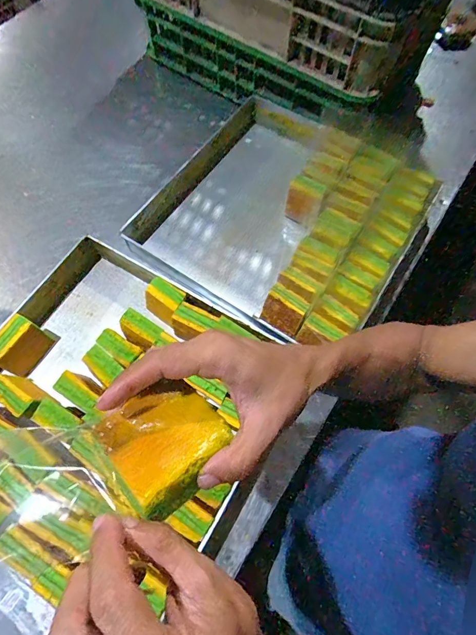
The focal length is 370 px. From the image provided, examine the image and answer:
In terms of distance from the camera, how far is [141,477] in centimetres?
22.2

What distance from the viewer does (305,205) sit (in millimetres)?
707

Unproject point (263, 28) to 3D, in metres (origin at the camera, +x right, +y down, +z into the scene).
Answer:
(0.046, -0.520, 0.675)

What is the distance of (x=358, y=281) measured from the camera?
24.15 inches

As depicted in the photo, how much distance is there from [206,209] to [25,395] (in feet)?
1.52

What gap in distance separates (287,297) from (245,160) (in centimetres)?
37.0

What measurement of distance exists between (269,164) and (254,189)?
0.06m

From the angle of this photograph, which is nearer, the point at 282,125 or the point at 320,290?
the point at 320,290

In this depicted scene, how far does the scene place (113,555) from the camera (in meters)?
0.18

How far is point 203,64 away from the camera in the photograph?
2.607 ft

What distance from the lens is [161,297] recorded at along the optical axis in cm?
60.6

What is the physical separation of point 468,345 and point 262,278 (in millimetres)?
420

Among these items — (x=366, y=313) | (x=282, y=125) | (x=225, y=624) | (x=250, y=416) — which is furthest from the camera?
(x=282, y=125)

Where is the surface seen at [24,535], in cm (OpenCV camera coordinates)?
(-27.2, 27.8, 47.6)

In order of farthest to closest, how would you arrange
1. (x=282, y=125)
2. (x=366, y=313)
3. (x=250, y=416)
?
(x=282, y=125)
(x=366, y=313)
(x=250, y=416)

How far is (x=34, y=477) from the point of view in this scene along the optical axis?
0.49 metres

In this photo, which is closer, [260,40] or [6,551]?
[6,551]

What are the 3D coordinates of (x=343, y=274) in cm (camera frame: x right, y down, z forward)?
(17.4, -7.1, 61.6)

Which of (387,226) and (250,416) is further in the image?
(387,226)

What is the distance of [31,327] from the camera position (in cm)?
60.1

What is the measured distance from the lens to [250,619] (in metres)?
0.20

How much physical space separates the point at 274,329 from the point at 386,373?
259 mm

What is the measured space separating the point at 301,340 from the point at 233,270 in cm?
20.2
